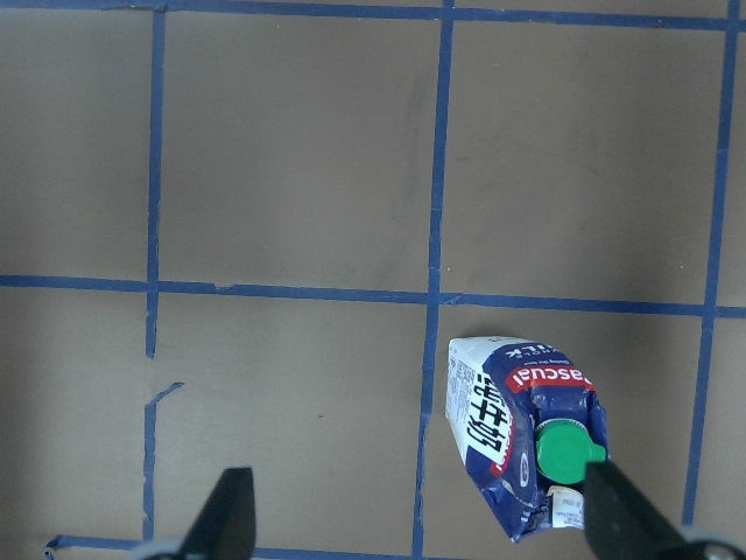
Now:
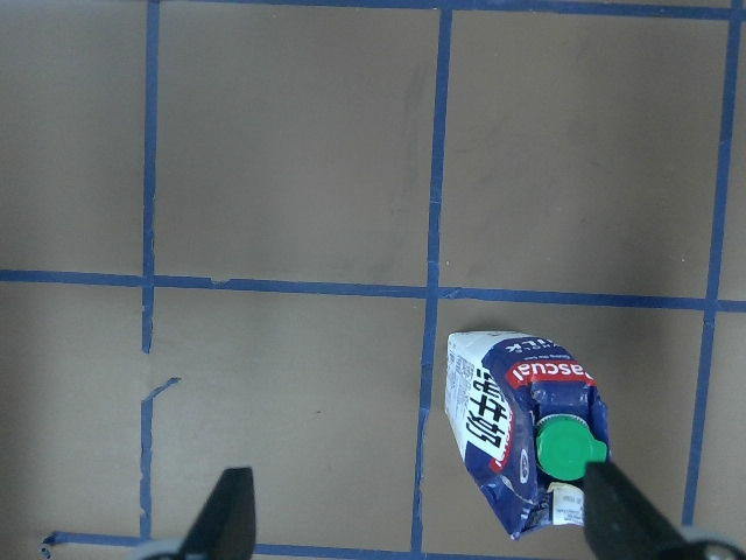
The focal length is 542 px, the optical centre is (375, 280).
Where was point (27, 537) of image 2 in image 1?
[30, 540]
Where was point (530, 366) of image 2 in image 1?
[530, 371]
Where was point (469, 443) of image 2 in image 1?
[469, 448]
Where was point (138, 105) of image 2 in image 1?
[143, 113]
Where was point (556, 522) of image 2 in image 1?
[556, 525]
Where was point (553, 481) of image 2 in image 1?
[552, 484]
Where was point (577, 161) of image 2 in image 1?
[576, 169]
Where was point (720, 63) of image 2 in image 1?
[717, 73]
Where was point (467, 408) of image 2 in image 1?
[468, 413]
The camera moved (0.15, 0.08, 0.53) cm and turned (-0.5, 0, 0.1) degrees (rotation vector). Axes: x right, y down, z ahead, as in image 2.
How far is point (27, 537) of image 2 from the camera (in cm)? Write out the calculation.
In image 1: (30, 540)
Lens distortion: small
Corrected for the turn = (30, 540) rotated by (0.5, 0, -0.1) degrees = (32, 535)
Shift in x = 32 - 27 = 5 px, too small to triangulate
Estimated depth ≈ 49.1 cm
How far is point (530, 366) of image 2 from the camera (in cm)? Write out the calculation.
In image 1: (530, 371)
Lens distortion: small
Corrected for the turn = (530, 371) rotated by (0.5, 0, -0.1) degrees = (530, 366)
Shift in x = 530 - 530 = 0 px, too small to triangulate
Estimated depth ≈ 30.4 cm
